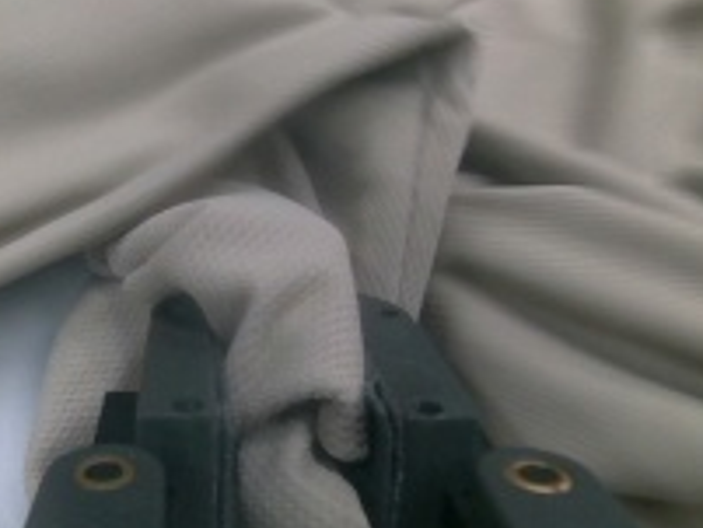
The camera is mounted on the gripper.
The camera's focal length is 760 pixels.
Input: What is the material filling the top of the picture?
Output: Beige-grey fabric
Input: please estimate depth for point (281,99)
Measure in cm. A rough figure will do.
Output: 11 cm
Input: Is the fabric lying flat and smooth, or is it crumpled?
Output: Crumpled
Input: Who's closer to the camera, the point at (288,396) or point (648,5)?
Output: The point at (288,396)
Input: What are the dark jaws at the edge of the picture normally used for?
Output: Gripping and picking things up
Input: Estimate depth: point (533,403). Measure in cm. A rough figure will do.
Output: 10 cm
